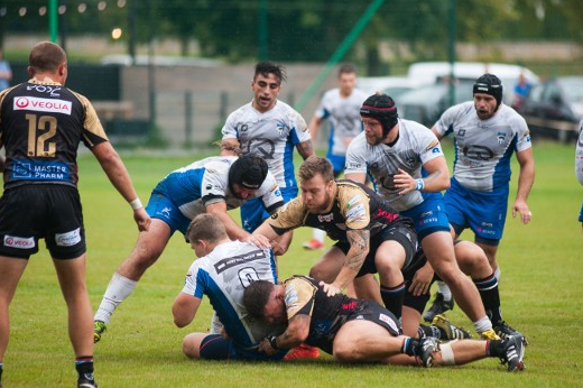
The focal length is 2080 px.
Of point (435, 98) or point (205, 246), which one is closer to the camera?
point (205, 246)

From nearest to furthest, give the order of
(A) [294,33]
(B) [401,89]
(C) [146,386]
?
1. (C) [146,386]
2. (A) [294,33]
3. (B) [401,89]

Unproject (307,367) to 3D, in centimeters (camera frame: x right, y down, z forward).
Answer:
(12, 127, 1527)

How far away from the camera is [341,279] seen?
15.5 meters

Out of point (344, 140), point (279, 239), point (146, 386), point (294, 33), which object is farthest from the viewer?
point (294, 33)

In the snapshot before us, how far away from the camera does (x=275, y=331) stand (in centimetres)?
1534

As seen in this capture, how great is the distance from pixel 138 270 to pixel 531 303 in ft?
16.0

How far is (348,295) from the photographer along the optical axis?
1679cm

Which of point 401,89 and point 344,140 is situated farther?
point 401,89

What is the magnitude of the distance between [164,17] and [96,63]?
223 centimetres

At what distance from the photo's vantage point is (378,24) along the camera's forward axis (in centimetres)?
5388

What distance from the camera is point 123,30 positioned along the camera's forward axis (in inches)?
2089

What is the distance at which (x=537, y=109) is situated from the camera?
211ft

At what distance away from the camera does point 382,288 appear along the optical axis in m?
16.2

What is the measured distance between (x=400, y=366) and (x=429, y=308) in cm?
483

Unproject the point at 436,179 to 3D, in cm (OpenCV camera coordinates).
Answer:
(119, -11, 1696)

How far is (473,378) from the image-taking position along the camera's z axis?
14330 mm

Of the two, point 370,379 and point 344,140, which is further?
point 344,140

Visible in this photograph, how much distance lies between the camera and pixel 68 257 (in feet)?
43.1

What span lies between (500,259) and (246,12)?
1090 inches

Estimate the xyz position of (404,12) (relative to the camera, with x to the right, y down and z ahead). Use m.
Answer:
(2.91, -4.68, 53.72)

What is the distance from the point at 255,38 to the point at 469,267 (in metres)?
36.5

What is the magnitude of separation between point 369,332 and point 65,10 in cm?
3656
